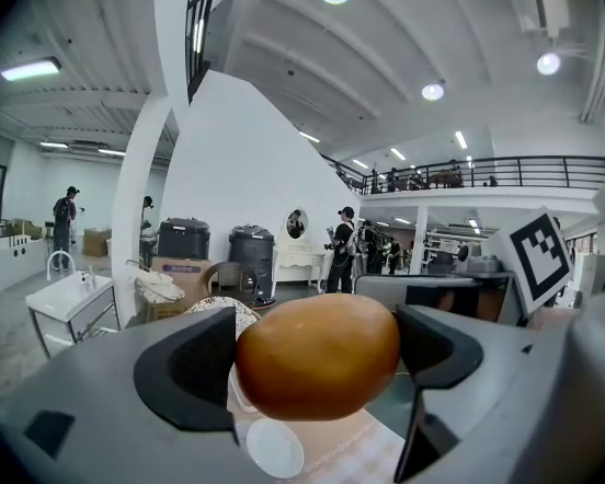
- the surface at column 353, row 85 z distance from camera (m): 3.99
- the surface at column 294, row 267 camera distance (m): 3.26
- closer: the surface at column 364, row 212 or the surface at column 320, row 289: surface at column 320, row 289
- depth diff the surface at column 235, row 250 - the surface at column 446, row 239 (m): -1.57
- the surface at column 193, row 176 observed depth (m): 2.12
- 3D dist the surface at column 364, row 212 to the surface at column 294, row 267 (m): 4.94
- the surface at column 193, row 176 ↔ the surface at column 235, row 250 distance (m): 1.32
